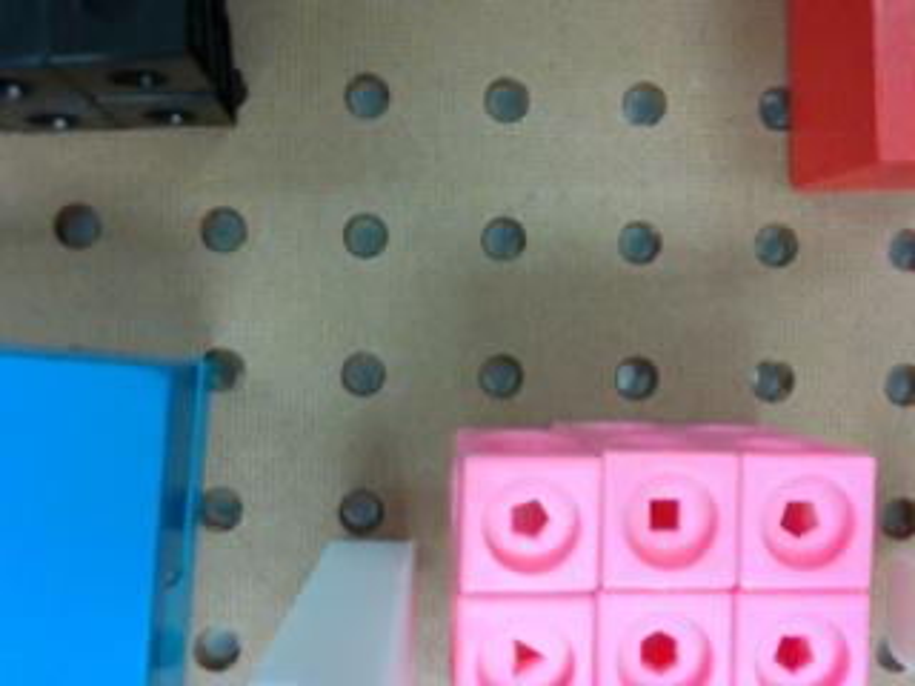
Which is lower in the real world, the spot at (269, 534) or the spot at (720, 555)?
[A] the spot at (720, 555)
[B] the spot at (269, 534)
[B]
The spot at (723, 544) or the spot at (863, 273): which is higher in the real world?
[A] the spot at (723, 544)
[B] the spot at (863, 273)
[A]
